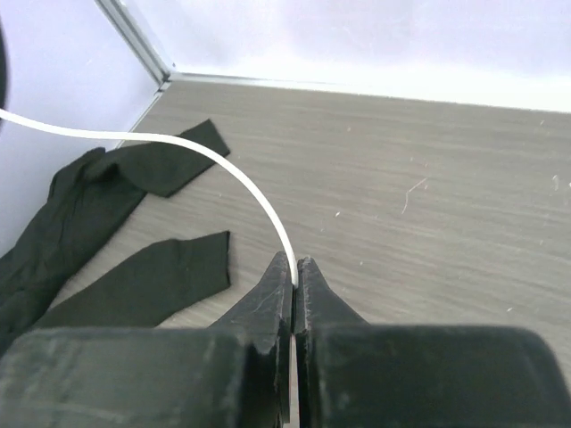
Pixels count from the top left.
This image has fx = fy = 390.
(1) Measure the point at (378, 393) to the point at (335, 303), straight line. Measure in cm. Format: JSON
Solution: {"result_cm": 6.5}
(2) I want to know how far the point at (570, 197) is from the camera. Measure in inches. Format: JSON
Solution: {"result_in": 15.5}
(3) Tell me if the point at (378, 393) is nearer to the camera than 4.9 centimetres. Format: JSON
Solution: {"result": true}
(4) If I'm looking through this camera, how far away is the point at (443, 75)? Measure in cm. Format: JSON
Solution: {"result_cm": 53.5}
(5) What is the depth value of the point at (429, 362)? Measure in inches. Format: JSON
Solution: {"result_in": 1.3}
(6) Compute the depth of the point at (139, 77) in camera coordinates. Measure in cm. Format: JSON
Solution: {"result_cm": 83.3}
